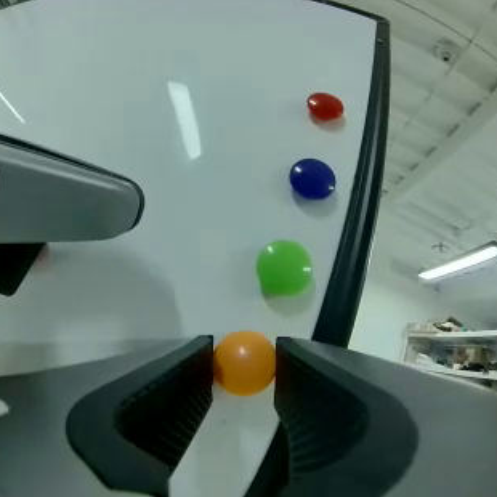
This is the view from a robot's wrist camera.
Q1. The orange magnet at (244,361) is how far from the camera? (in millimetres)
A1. Somewhere near 99 millimetres.

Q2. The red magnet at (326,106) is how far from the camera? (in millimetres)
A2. Somewhere near 169 millimetres.

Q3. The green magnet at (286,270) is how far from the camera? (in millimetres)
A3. Somewhere near 117 millimetres.

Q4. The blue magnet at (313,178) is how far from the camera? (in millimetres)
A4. Somewhere near 141 millimetres.

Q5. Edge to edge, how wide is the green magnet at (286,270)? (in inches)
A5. I'd estimate 1.1 inches.

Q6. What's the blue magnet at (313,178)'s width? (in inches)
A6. I'd put it at 1.1 inches.

